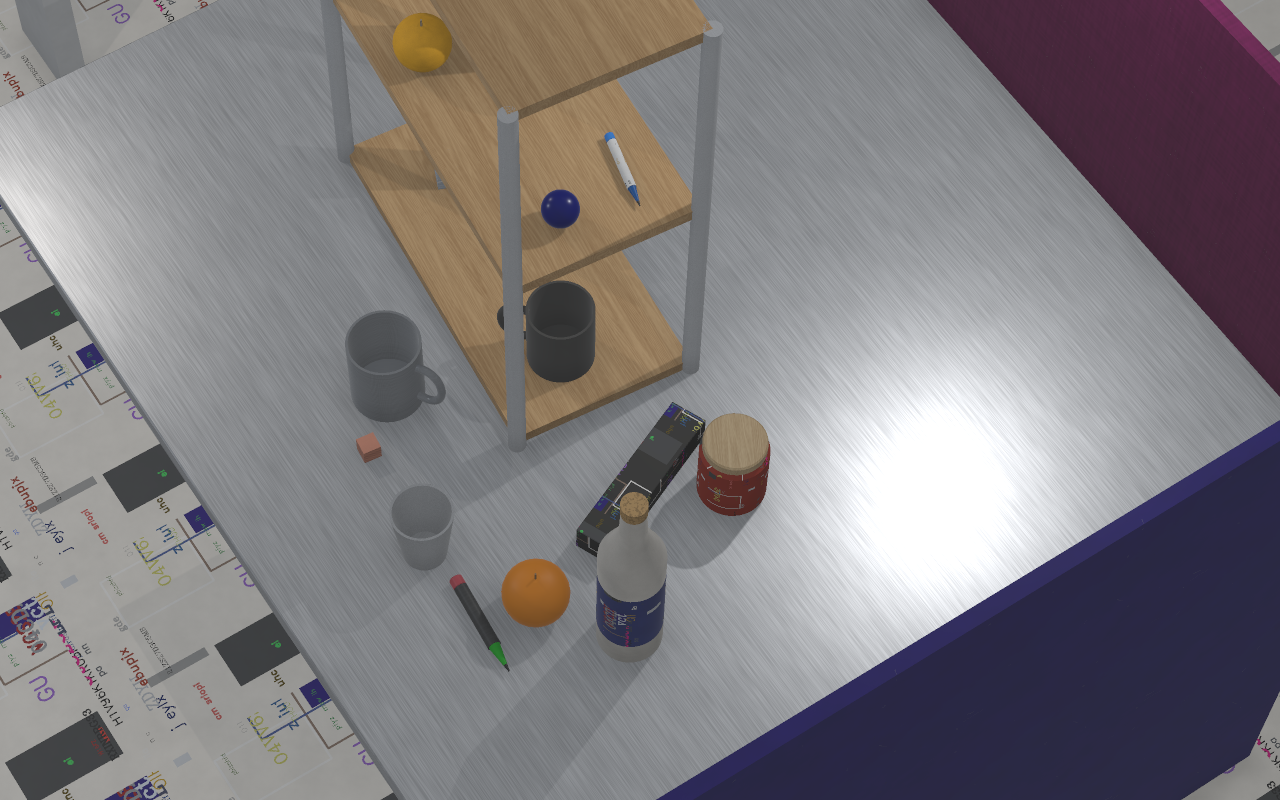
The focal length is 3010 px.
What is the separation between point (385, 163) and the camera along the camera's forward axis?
372.4cm

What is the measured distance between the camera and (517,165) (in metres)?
3.04

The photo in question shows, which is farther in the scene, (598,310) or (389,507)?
(598,310)

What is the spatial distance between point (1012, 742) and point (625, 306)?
692 mm

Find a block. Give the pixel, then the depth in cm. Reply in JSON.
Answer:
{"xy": [368, 447], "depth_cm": 351.0}

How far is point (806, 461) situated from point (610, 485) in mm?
240

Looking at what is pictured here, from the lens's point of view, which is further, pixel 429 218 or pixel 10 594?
pixel 10 594

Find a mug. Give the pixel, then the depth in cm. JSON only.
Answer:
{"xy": [388, 367], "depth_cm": 358.8}

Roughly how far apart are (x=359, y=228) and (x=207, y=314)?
217 millimetres

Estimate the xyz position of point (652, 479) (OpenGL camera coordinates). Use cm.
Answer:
(1.4, -9.2, -347.7)

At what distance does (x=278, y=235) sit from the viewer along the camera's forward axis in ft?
12.09

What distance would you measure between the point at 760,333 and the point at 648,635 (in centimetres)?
45.8

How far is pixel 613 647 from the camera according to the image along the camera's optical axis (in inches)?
132.97

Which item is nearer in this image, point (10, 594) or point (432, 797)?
point (432, 797)

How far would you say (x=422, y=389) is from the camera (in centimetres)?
355.0

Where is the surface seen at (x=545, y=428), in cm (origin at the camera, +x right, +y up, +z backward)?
(-11.1, -3.4, -354.5)

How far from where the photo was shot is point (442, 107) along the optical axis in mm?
3376

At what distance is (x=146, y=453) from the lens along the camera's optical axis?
14.490 feet

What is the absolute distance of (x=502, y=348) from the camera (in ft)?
11.78
